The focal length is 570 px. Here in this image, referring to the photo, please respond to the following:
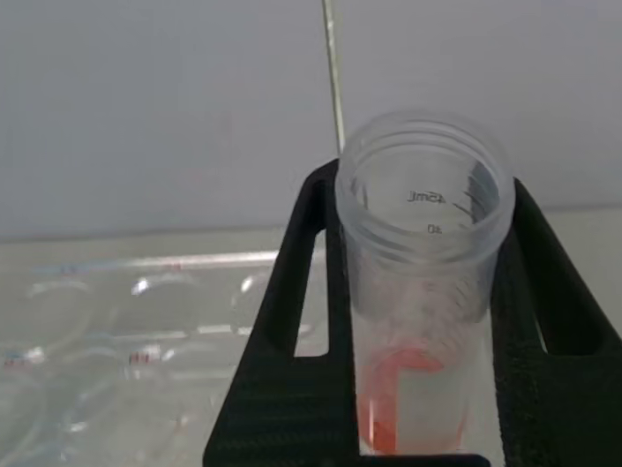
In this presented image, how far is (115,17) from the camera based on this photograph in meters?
0.24

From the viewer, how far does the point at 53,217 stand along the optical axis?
325mm

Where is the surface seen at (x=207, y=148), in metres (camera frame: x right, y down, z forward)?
(-0.050, -0.042, 0.284)

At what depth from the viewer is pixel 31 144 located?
0.29 meters

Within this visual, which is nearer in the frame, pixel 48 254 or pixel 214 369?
pixel 214 369

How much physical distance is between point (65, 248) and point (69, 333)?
0.213 ft

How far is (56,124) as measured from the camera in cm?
28.4

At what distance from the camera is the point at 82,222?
32.5 cm

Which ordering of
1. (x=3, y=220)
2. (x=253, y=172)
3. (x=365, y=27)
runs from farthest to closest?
(x=3, y=220) → (x=253, y=172) → (x=365, y=27)

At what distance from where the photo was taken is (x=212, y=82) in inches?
10.21

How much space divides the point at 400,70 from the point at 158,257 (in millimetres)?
157

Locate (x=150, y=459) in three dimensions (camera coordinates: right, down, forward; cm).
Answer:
(-5.8, 8.3, 22.2)

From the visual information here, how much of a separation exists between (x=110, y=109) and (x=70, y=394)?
0.13 meters

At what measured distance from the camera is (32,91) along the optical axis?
0.892ft

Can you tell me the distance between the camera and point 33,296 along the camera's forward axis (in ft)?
0.99

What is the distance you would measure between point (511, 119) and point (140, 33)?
171 mm

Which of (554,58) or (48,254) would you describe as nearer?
(554,58)

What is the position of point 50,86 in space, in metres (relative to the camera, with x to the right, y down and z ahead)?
(-0.118, -0.068, 0.269)

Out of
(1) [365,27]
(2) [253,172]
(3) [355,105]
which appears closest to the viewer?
(1) [365,27]

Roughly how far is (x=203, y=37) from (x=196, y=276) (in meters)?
0.11

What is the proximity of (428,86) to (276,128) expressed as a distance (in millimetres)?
74

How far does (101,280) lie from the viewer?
0.30 m
